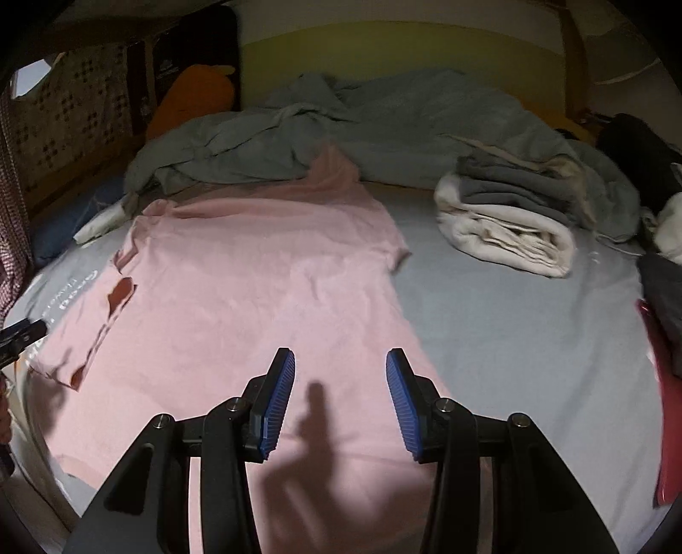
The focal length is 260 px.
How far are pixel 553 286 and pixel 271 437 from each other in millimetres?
275

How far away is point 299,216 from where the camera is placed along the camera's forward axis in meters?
0.343

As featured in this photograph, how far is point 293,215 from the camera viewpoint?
34.8cm

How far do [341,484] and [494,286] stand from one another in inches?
8.12

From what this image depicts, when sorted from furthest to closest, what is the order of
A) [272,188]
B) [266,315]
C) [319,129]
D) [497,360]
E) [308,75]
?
[308,75] > [319,129] > [272,188] > [266,315] > [497,360]

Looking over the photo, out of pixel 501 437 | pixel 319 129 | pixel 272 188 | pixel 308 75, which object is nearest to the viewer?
pixel 501 437

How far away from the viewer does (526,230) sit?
22.5 centimetres

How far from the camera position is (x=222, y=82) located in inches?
30.59

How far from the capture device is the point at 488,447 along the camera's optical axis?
60mm

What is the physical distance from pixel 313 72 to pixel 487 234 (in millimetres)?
921

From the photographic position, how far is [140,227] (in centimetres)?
36.3

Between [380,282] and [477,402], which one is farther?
[380,282]

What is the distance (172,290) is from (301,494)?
0.786 feet

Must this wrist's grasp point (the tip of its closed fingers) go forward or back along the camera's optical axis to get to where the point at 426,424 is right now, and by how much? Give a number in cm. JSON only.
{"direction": "back", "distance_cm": 6.1}

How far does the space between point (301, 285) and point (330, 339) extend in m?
0.068

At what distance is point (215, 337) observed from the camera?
0.619 ft

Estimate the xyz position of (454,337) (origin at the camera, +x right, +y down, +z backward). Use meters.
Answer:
(0.082, 0.036, -0.174)

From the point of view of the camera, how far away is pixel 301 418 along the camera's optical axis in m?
0.134

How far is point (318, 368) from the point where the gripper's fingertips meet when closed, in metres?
0.037

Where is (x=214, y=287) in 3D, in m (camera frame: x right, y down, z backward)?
(-0.126, 0.000, -0.241)

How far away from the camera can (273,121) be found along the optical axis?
58.9 cm

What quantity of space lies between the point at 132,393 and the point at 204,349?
7.5 centimetres

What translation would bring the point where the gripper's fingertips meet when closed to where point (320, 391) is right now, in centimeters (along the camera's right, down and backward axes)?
(-1.3, 2.5, -1.8)

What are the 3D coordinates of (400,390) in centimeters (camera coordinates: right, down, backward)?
(2.2, 3.8, -9.0)

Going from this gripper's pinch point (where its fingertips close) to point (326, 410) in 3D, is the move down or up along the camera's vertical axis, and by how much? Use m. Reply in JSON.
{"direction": "down", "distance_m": 0.033}

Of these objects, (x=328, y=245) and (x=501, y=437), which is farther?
(x=328, y=245)

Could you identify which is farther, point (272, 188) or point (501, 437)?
point (272, 188)
